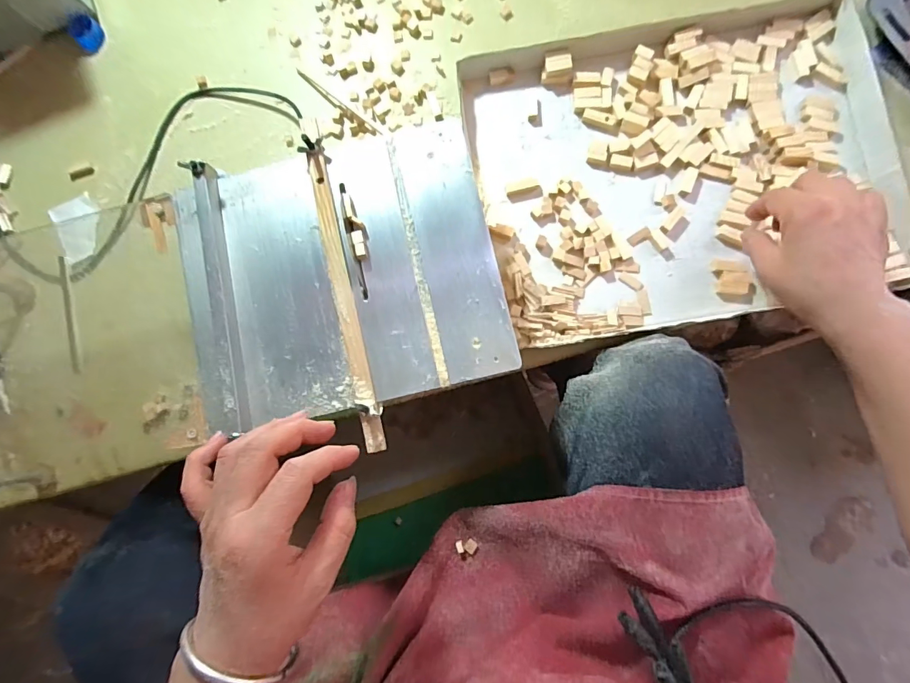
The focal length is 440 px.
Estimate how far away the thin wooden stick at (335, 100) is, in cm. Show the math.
Edge pixels: (296, 72), (385, 134)
Actual size ≈ 12.0 cm
Apparent size = √((385 − 296)² + (134 − 72)²) = 108 px
Depth = focal length × actual size / apparent size = 440 × 12.0 / 108 = 48.9 cm
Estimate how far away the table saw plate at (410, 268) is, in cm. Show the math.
Edge pixels: (190, 317), (496, 259)
Actual size ≈ 26.0 cm
Apparent size = √((496 − 190)² + (317 − 259)²) = 311 px
Depth = focal length × actual size / apparent size = 440 × 26.0 / 311 = 36.8 cm
